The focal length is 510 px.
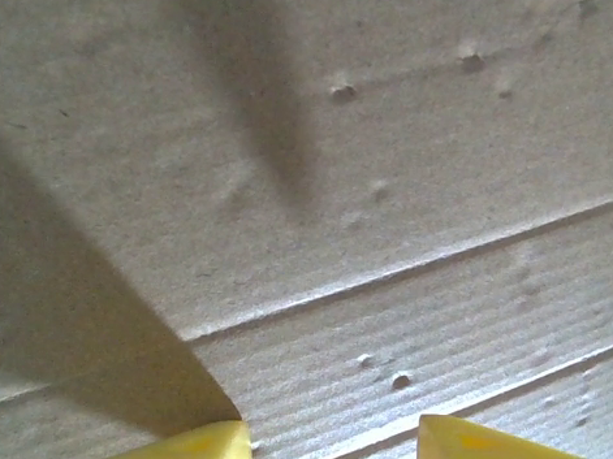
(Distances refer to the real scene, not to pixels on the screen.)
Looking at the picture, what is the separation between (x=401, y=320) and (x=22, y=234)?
6.2 centimetres

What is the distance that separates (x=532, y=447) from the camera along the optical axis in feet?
0.237

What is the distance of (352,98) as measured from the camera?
7.1 centimetres

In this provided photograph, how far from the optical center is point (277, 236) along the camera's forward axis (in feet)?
0.252

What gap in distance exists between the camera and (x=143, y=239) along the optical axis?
7.1 centimetres

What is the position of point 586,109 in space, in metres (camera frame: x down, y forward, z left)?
(-0.020, 0.084, -0.046)

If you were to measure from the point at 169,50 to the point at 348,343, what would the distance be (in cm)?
5.6

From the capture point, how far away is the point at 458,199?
3.30 inches

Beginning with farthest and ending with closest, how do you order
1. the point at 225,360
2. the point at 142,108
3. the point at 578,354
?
1. the point at 578,354
2. the point at 225,360
3. the point at 142,108

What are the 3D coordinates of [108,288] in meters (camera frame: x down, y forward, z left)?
(0.008, 0.073, 0.028)

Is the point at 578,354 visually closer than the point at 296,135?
No

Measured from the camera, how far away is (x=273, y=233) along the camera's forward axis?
0.251 ft

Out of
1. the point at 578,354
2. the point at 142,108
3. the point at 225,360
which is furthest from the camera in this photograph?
the point at 578,354

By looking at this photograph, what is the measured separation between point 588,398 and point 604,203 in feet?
0.186

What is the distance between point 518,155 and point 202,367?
63mm

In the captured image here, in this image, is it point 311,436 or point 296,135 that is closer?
point 296,135

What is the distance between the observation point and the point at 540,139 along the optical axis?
0.274 feet

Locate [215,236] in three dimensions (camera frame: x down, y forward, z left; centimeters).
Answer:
(0.1, 7.4, 1.3)

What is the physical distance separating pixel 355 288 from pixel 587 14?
0.180 ft

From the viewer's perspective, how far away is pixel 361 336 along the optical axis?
0.091 metres

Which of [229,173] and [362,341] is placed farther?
[362,341]

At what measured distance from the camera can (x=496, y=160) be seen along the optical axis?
0.271 feet
